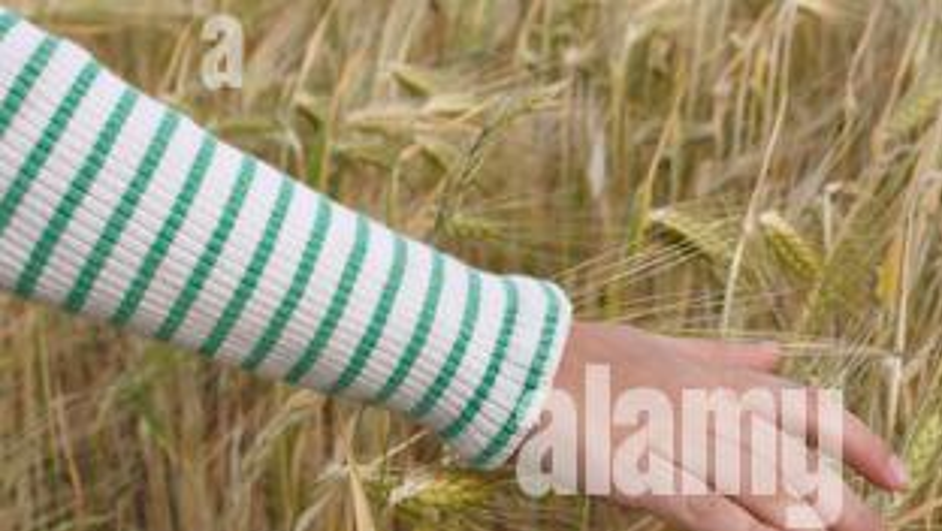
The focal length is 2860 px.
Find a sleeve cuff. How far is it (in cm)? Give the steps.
Position in the image: (511, 372)
Endpoints: (472, 466), (547, 282)
Span in pixels = sqrt((547 - 472)^2 + (466 - 282)^2) = 199 px
Actual span: about 8.5 cm
Distance from the camera = focal length * actual span / span in pixels = 2860 * 8.5 / 199 = 122.2 cm
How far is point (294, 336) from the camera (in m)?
1.20
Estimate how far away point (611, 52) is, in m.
1.63
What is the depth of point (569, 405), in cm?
123.1
